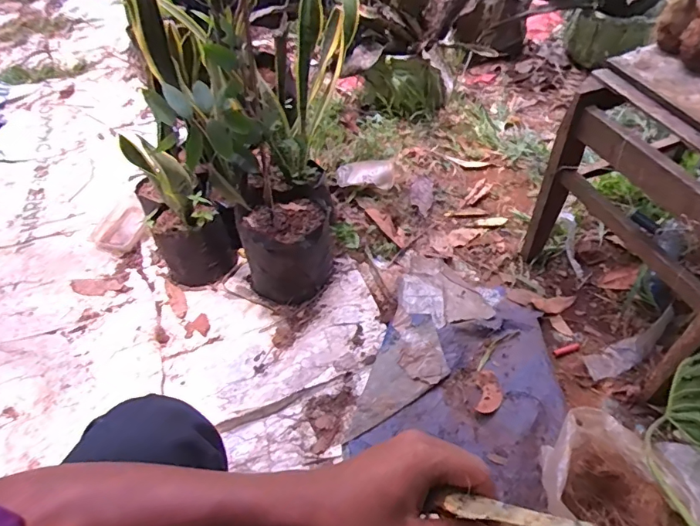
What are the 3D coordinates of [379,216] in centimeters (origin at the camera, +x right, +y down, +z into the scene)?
(8.1, -12.5, 130.4)

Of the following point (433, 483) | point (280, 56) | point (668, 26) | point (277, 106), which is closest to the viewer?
point (433, 483)

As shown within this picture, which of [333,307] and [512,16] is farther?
[512,16]

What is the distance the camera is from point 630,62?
84.0 centimetres

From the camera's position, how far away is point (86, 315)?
1168 mm

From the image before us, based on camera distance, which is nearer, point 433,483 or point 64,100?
point 433,483

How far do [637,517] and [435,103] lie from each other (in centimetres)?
134.1

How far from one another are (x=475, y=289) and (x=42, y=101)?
2024 millimetres

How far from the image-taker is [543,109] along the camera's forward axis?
166.9 centimetres

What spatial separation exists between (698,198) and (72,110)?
7.415 feet

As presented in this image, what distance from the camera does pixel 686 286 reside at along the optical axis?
2.418 feet

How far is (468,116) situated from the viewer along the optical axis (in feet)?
5.27

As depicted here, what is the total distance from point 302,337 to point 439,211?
556mm

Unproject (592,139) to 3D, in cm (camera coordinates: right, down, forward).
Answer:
(44.3, -22.5, 86.0)

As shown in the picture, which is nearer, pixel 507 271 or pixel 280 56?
pixel 280 56

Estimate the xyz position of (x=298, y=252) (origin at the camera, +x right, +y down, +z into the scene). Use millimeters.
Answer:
(-108, -20, 1012)

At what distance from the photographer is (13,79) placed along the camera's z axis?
2265 millimetres

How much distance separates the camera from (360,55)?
4.973 feet

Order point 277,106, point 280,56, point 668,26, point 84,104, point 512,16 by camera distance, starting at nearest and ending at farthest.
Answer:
point 668,26
point 280,56
point 277,106
point 512,16
point 84,104

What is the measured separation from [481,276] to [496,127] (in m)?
0.63

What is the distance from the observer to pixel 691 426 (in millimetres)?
703

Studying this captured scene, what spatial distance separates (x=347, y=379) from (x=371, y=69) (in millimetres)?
1071

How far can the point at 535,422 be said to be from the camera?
2.773 feet
